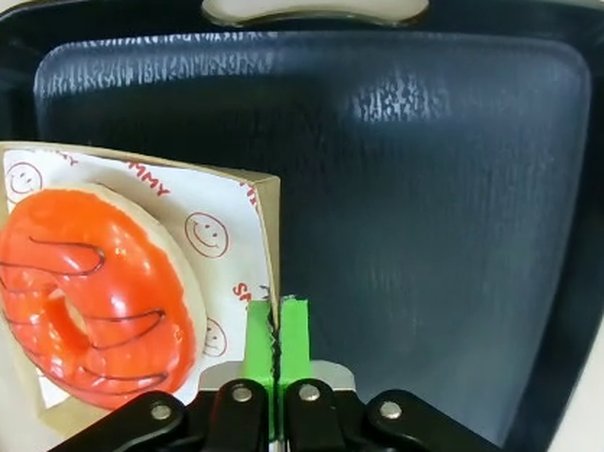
range the red donut at (98, 296) to the black tray at (424, 165) (centimeters): 14.4
point-to-point distance pixel (312, 262)–pixel (522, 110) (centimeters): 11.8
distance from camera to the red donut at (98, 296) (centimeters): 15.3
depth difference (pixel (470, 276) farther than pixel (237, 233)) (centimeters): 9.1
depth of the black tray at (424, 165) (centimeters): 22.3
pixel (338, 74) depth (centimeters): 20.6
pixel (487, 94) range from camera (centimeters): 21.0
